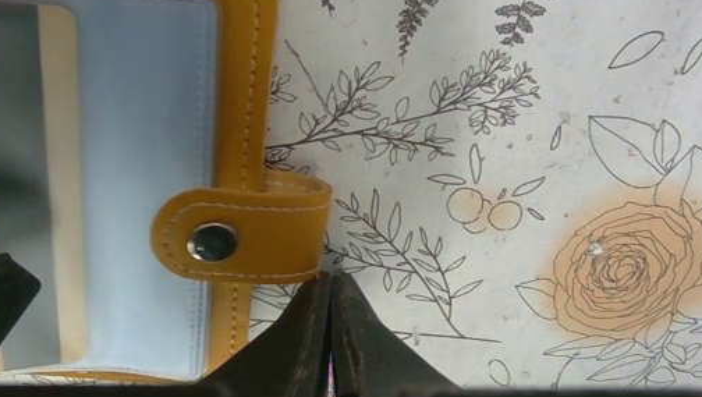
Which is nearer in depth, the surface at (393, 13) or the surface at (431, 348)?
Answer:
the surface at (393, 13)
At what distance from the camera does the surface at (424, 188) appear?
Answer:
That's 5.6 inches.
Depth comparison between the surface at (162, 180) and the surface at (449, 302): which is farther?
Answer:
I think the surface at (449, 302).
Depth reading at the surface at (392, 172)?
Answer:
Around 5.5 inches.
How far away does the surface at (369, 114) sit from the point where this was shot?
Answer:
5.2 inches, roughly.
